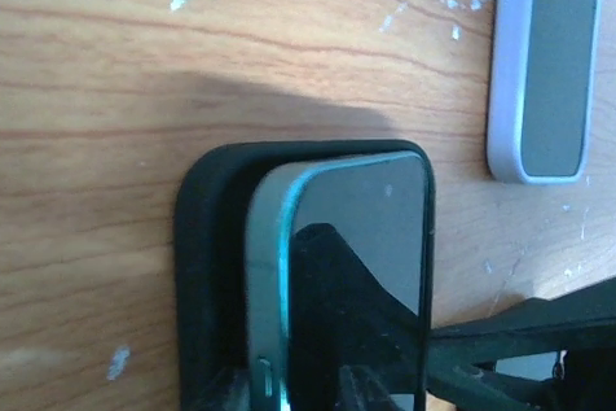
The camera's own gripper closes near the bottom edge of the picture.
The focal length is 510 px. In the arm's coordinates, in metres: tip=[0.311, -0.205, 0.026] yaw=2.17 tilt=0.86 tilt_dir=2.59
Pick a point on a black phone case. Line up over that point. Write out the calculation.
Black phone case: pixel (207, 278)
Going straight down, the gripper lands at: (294, 398)
Error right in the picture ~ -0.012 m
Error up in the picture ~ 0.024 m
Picture right, in the arm's axes = (cos(yaw), sin(yaw)) = (cos(2.17), sin(2.17)) = (-0.564, 0.826)
Picture up, in the arm's axes = (-sin(yaw), cos(yaw)) = (-0.826, -0.564)
Move = error right * picture right + error up * picture up = -0.012 * (-0.564, 0.826) + 0.024 * (-0.826, -0.564) = (-0.013, -0.023) m
Goal = tip + move = (0.311, -0.205) + (-0.013, -0.023) = (0.298, -0.228) m
Length of the move = sqrt((-0.013)**2 + (-0.023)**2) = 0.026 m
Lined up before the move (within 0.02 m)? 0.026 >= 0.02, so no
